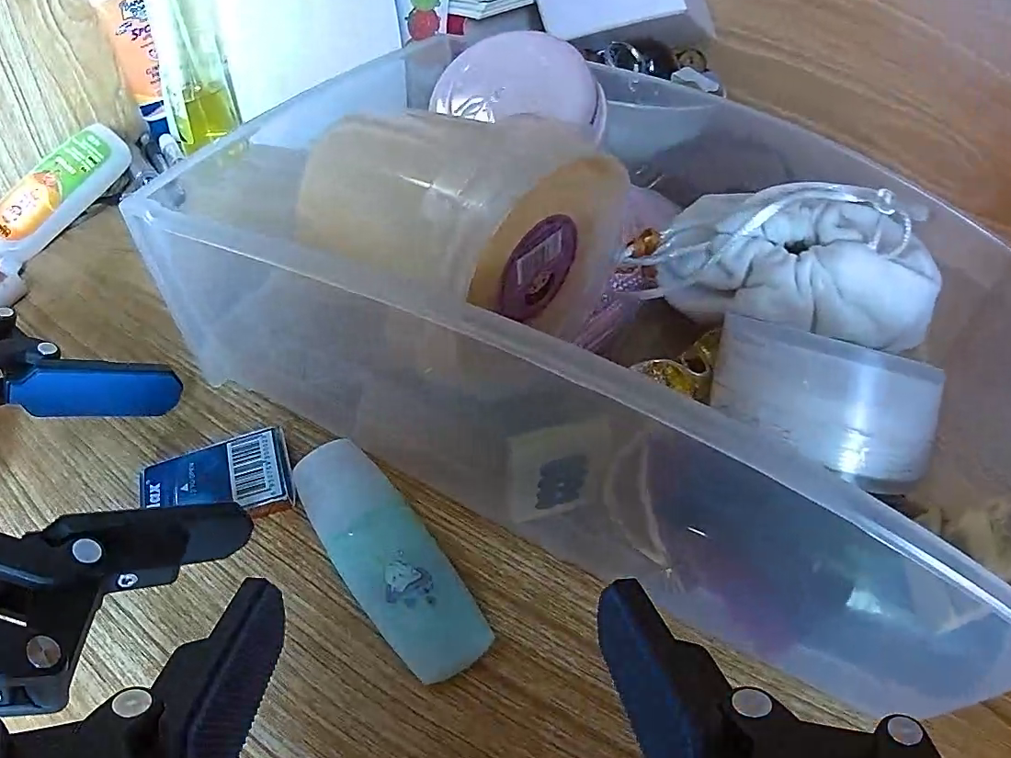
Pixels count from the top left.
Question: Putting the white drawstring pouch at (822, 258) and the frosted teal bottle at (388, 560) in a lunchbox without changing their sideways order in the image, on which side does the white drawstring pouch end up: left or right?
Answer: Right.

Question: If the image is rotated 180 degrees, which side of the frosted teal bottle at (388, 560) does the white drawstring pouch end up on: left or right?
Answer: Left.

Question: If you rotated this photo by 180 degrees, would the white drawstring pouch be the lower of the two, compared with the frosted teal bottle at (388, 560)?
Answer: Yes.

